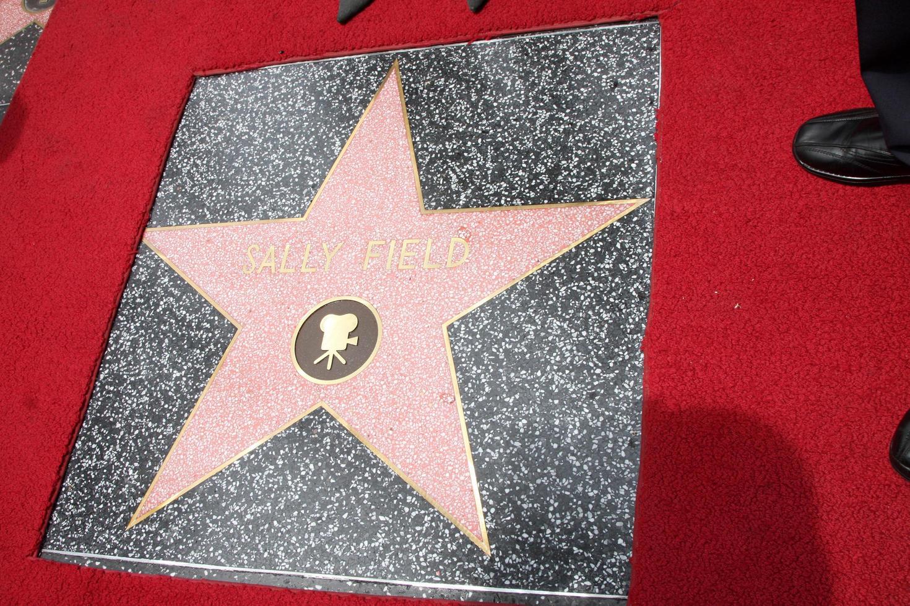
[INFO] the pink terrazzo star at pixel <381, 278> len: 891 mm
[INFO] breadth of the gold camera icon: 58 mm
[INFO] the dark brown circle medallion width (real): 148 mm
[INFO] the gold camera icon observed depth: 941 mm
